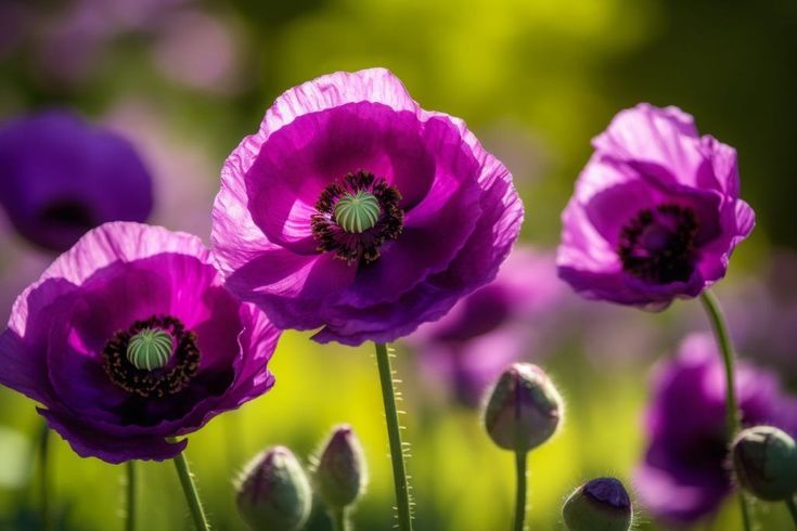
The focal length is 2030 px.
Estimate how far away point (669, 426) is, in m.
0.82
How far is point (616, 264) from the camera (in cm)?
69.6
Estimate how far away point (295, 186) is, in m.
0.64
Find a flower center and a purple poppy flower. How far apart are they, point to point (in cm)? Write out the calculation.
Flower center: pixel (152, 357), depth ≈ 61.1 cm
Purple poppy flower: pixel (360, 211), depth ≈ 62.1 cm
Gap in the image plane ≈ 7.6 cm
Depth gap = 62.1 − 61.1 = 1.0 cm
Straight-line distance = √(gap in the image plane² + depth gap²) = √(7.6² + 1.0²) = 7.7 cm
